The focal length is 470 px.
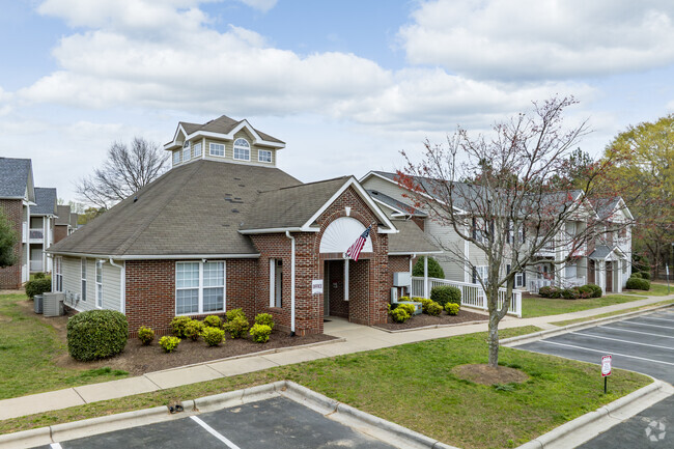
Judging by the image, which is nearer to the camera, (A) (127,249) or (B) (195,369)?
(B) (195,369)

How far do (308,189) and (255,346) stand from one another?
6770 millimetres

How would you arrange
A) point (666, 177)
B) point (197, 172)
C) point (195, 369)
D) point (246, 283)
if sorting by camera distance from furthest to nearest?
point (666, 177) → point (197, 172) → point (246, 283) → point (195, 369)

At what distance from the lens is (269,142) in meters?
25.1

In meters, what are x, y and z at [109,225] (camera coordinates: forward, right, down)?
(20.30, -9.89, 0.05)

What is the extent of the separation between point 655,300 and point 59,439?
34202mm

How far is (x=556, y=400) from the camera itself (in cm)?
1002

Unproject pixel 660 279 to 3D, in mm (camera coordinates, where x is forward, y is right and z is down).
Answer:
(49812, 34462, 5864)

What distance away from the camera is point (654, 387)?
11297 mm

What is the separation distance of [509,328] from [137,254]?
14263 millimetres

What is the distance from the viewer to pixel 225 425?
29.6ft

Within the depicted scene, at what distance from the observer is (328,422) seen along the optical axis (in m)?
9.24

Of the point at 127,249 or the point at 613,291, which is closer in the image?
the point at 127,249

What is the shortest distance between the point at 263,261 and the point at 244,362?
5387mm

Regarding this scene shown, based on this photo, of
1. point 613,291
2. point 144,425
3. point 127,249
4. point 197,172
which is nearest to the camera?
point 144,425

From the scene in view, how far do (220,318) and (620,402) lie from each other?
1204 centimetres

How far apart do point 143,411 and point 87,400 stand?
59.7 inches

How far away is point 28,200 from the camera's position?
36219 mm

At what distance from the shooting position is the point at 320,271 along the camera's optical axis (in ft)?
54.3

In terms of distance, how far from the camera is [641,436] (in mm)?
8664

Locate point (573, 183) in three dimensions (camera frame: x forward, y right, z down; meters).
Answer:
(15.56, 7.90, -1.38)

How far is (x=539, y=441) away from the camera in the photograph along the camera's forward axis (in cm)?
809

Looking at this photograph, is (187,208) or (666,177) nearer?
(187,208)
